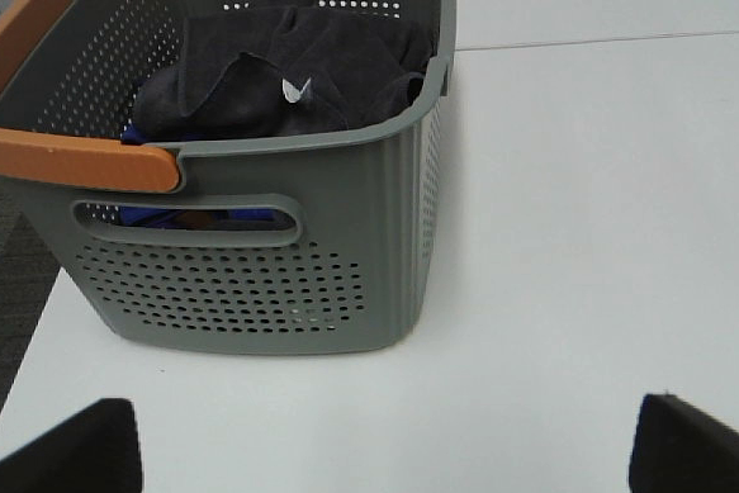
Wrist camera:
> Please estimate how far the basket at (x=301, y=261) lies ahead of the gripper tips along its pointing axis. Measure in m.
0.231 m
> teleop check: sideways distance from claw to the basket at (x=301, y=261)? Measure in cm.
4.5 cm to the left
